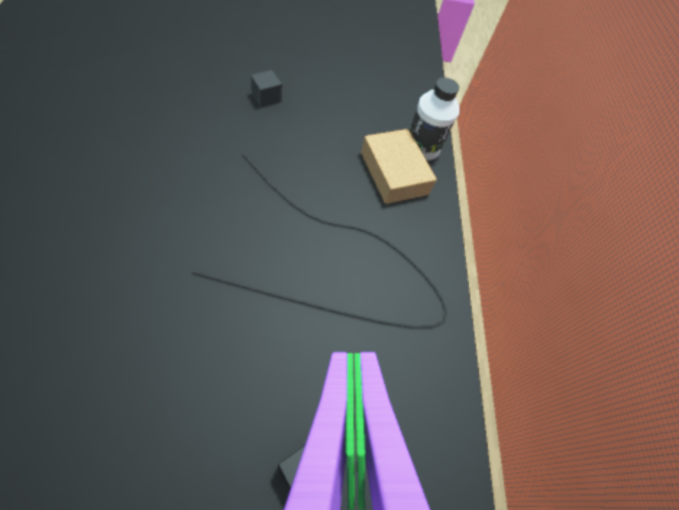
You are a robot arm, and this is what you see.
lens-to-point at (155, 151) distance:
55.7 cm
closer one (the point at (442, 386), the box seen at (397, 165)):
the point at (442, 386)
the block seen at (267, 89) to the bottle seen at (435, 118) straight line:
24.0 cm
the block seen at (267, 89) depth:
59.6 cm
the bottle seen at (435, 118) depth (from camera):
54.5 cm
